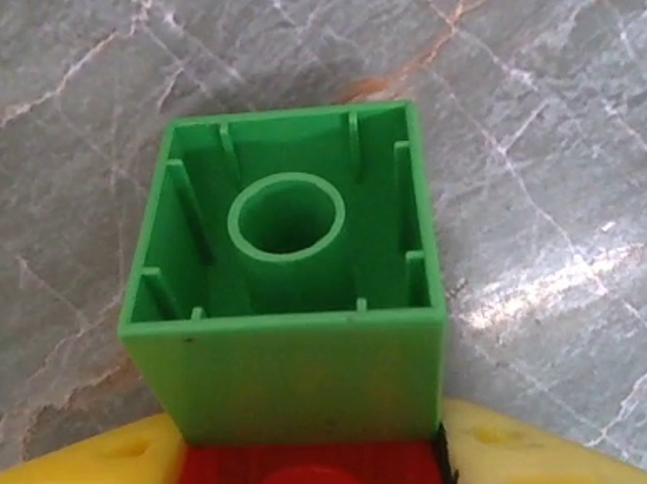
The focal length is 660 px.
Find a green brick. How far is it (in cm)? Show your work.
Pixel: (287, 206)
Edge pixels: (271, 112), (288, 443)
Size in pixels = sqrt((288 - 271)^2 + (443 - 112)^2) = 331 px
True size ≈ 3.9 cm
Depth = focal length * true size / size in pixels = 660 * 3.9 / 331 = 7.8 cm
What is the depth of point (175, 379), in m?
0.069
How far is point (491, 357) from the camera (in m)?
0.101
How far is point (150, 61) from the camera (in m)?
0.089
